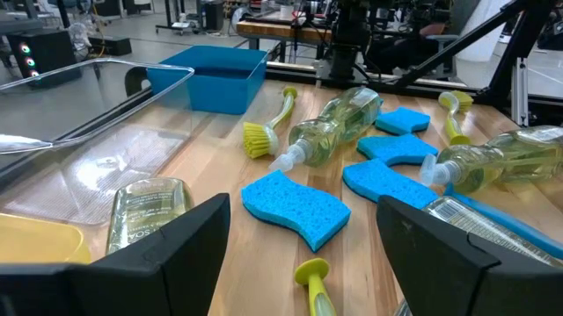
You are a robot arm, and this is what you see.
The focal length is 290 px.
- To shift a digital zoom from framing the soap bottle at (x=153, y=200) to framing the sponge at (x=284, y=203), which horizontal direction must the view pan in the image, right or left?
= right
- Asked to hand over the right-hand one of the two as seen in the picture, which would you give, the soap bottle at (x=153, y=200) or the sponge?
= the sponge
